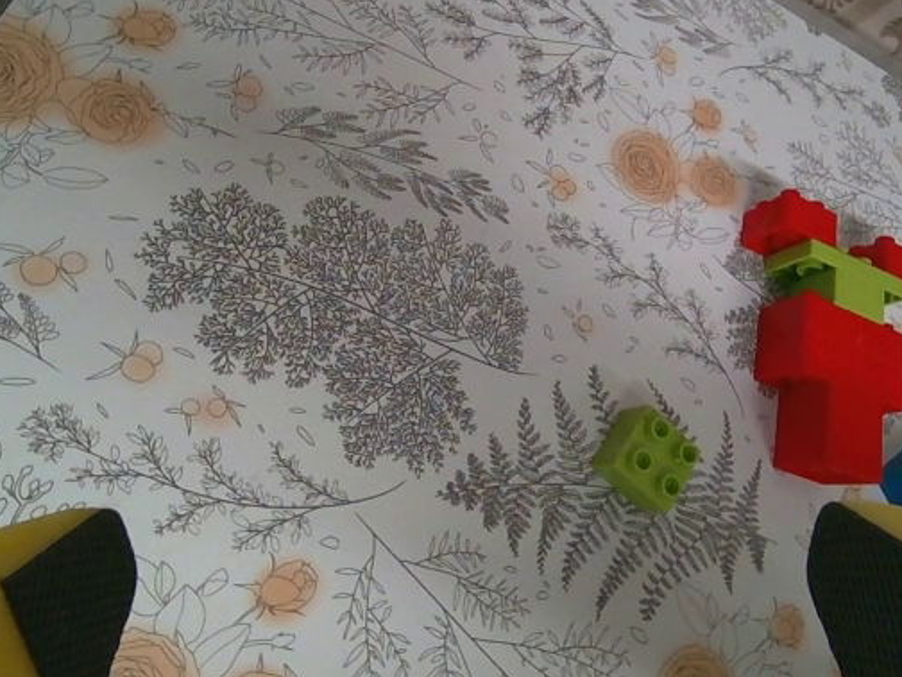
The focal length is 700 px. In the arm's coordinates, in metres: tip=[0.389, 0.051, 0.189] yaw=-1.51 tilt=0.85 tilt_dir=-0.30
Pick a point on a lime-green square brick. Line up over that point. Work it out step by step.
Lime-green square brick: pixel (648, 457)
Where the gripper would land: (288, 528)
Error right in the image ≈ 0.138 m
Error up in the image ≈ 0.025 m
Image right, in the arm's axes = (cos(yaw), sin(yaw)) = (cos(-1.51), sin(-1.51)) = (0.061, -0.998)
Image up, in the arm's axes = (-sin(yaw), cos(yaw)) = (0.998, 0.061)
Move = error right × image right + error up × image up = 0.138 × (0.061, -0.998) + 0.025 × (0.998, 0.061) = (0.033, -0.136) m
New position = tip + move = (0.389, 0.051) + (0.033, -0.136) = (0.422, -0.085) m
Length of the move = √(0.033² + (-0.136)²) = 0.140 m
Lined up to begin with (within 0.02 m)? 0.140 ≥ 0.02, so no
